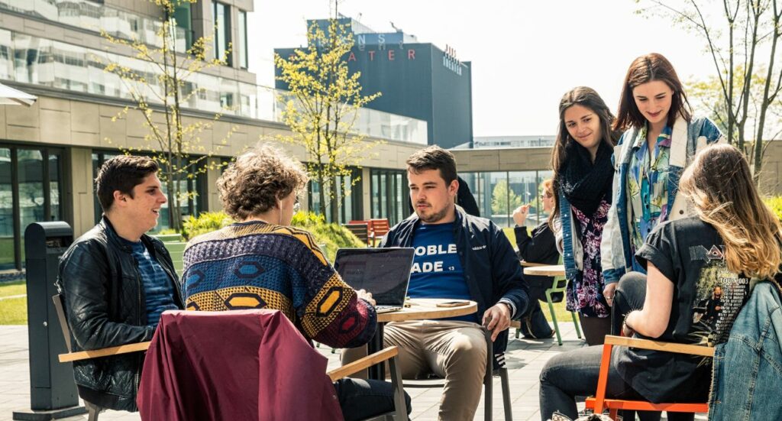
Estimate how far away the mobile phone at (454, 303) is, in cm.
414.8
